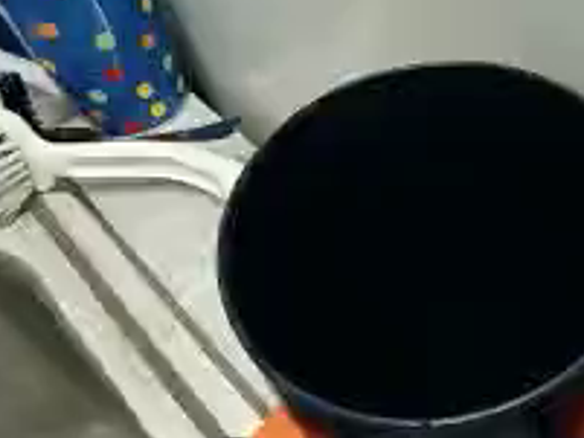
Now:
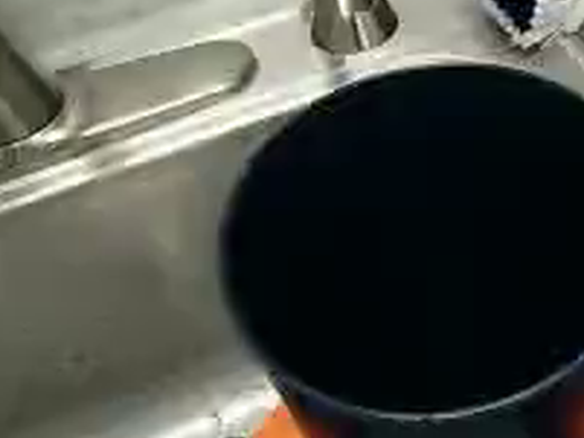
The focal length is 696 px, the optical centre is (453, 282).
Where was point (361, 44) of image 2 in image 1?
out of view
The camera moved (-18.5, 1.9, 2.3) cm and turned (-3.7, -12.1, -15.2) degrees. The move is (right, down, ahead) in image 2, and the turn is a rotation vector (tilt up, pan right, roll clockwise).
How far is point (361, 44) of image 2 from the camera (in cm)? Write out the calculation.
Match in image 1: out of view, so can't triangulate
Estimated depth ~ 41.3 cm
